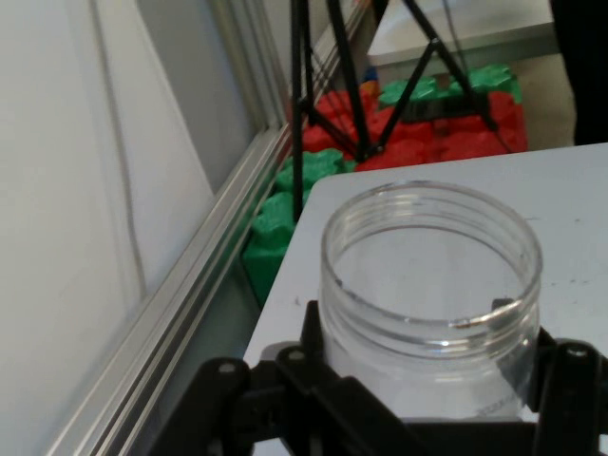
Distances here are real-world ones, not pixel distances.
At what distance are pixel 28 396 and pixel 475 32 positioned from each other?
3.524ft

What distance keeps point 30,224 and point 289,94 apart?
701 millimetres

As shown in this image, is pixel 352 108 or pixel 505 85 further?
pixel 505 85

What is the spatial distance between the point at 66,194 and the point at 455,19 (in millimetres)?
1009

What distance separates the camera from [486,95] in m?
1.066

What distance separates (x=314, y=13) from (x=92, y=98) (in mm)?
1092

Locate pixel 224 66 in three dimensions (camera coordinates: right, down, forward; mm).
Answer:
(-141, -297, 1041)

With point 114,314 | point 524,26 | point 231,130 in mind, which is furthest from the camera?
point 524,26

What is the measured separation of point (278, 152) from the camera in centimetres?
107.3

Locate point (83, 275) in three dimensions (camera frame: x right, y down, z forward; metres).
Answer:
(-0.254, 0.052, 0.669)

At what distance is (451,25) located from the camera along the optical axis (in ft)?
3.925

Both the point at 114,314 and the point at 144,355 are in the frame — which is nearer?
the point at 144,355

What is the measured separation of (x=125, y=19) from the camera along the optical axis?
77.1 centimetres

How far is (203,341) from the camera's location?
915mm

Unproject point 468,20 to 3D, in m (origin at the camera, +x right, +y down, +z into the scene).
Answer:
(0.369, -0.468, 1.290)

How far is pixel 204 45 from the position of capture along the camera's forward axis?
0.975 m

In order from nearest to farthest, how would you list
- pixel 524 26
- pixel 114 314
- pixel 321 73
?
pixel 114 314 → pixel 524 26 → pixel 321 73

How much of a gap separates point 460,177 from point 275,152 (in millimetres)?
397

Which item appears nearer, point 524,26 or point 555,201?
point 555,201

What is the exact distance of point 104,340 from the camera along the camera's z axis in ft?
2.290

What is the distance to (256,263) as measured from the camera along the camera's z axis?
90.8cm

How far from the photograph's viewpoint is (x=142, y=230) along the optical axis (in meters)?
0.776
